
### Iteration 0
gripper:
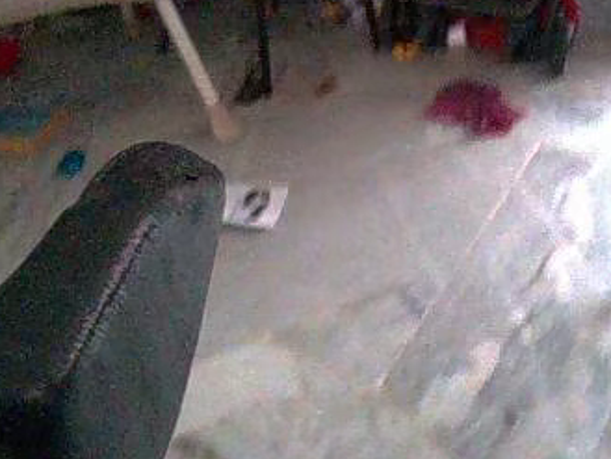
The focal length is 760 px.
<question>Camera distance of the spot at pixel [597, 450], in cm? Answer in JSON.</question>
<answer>{"value_cm": 99.5}</answer>
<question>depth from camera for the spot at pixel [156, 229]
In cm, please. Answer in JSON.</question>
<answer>{"value_cm": 8.1}</answer>
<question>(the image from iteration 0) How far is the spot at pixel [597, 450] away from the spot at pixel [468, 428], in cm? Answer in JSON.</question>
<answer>{"value_cm": 17.3}</answer>
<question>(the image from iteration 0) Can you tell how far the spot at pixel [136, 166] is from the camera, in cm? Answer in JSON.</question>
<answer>{"value_cm": 9.3}</answer>

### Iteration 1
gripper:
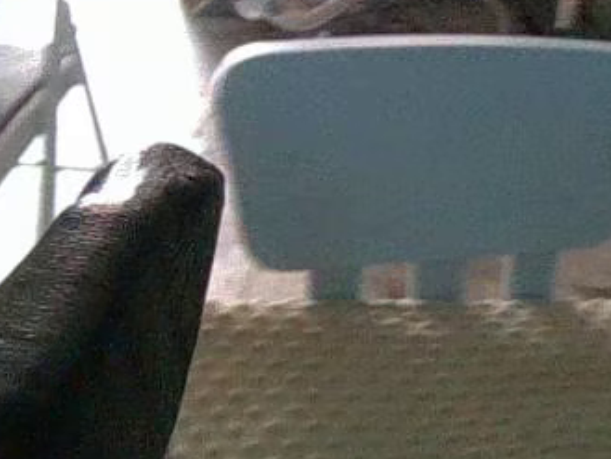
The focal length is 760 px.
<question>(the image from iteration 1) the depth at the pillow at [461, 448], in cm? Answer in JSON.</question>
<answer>{"value_cm": 53.5}</answer>
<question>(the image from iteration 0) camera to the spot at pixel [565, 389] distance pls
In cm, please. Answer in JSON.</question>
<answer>{"value_cm": 106.7}</answer>
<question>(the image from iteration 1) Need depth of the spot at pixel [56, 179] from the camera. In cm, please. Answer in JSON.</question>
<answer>{"value_cm": 88.1}</answer>
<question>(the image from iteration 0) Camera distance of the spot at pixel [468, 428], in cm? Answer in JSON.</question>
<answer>{"value_cm": 102.4}</answer>
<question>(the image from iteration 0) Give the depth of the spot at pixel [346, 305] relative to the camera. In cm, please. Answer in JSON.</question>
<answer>{"value_cm": 120.4}</answer>
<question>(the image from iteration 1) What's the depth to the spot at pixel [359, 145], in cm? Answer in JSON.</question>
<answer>{"value_cm": 55.1}</answer>
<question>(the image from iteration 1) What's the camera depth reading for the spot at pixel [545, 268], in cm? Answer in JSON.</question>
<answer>{"value_cm": 64.1}</answer>
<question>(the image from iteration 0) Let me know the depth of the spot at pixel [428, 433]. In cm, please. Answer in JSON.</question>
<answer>{"value_cm": 101.9}</answer>
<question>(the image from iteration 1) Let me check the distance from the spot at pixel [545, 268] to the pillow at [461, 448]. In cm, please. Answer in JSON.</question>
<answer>{"value_cm": 18.7}</answer>
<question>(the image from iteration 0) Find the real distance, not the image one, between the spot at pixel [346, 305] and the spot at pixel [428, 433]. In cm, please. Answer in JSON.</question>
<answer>{"value_cm": 25.8}</answer>
